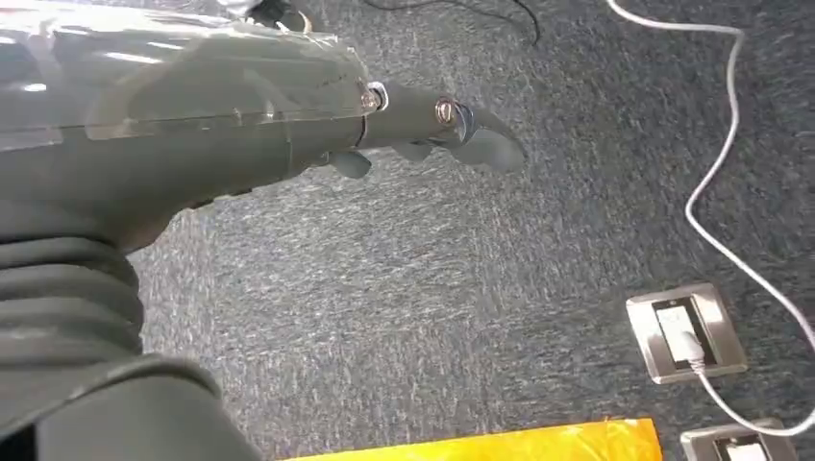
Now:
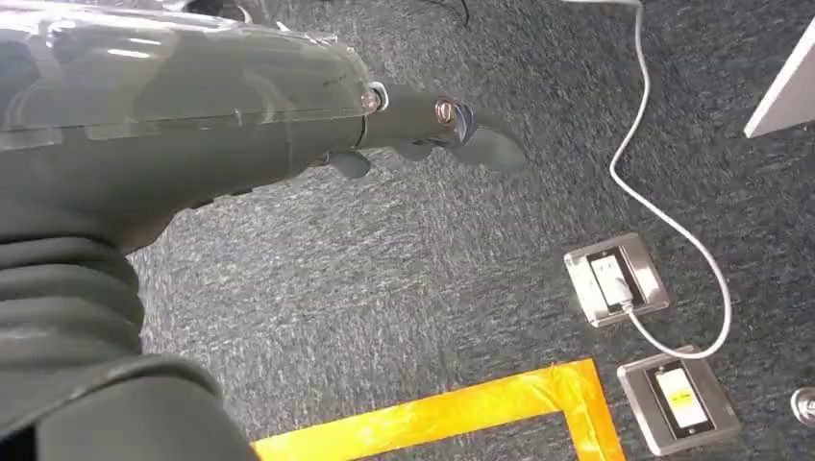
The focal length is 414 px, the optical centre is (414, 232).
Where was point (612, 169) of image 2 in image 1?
[688, 210]
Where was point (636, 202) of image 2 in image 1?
[714, 249]
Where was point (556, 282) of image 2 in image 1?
[616, 329]
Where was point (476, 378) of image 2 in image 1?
[520, 423]
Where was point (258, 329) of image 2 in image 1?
[295, 344]
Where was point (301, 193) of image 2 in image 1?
[348, 207]
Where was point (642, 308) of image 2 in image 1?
[714, 369]
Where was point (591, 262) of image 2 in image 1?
[657, 311]
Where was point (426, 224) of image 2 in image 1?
[477, 252]
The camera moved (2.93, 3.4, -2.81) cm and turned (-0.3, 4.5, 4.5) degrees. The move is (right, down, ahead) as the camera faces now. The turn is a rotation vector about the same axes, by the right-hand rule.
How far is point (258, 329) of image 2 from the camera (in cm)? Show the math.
Same point in image 1: (295, 344)
Lens distortion: small
Without the rotation = (295, 344) rotated by (0.3, -4.5, -4.5) degrees = (269, 355)
Shift in y = 355 − 329 = 26 px
Pixels from centre = 355 − 232 = 123 px
Depth = (focal length × move down − pixels from centre × move ahead) / shift = (414 × 3.4 − 123 × (-2.81)) / 26 = (1407.6 − (-345.63)) / 26 = 1753.23 / 26 = 67.4 cm
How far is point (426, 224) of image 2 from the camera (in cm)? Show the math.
Same point in image 1: (477, 252)
Lens distortion: small
Without the rotation = (477, 252) rotated by (0.3, -4.5, -4.5) degrees = (445, 246)
Shift in y = 246 − 224 = 22 px
Pixels from centre = 246 − 232 = 14 px
Depth = (focal length × move down − pixels from centre × move ahead) / shift = (414 × 3.4 − 14 × (-2.81)) / 22 = (1407.6 − (-39.34)) / 22 = 1446.94 / 22 = 65.8 cm
